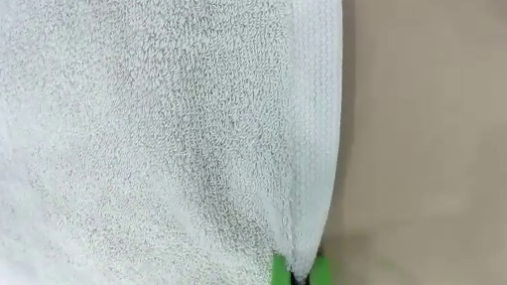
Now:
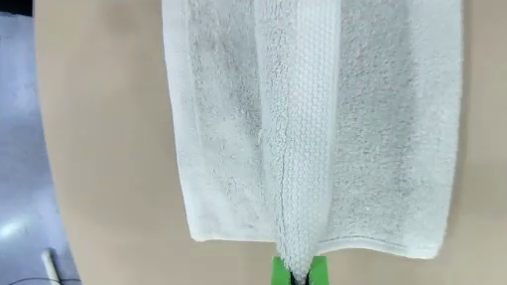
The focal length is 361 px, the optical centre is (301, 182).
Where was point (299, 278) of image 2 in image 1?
moved
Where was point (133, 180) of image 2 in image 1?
out of view
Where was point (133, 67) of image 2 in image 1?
out of view
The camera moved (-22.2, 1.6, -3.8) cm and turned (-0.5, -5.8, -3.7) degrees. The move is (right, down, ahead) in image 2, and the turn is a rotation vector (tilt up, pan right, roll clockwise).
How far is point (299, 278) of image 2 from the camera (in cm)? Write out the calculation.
In image 1: it moved, so can't triangulate
Depth ≈ 14.1 cm
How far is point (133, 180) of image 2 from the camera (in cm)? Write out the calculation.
In image 1: out of view, so can't triangulate
Depth ≈ 23.4 cm
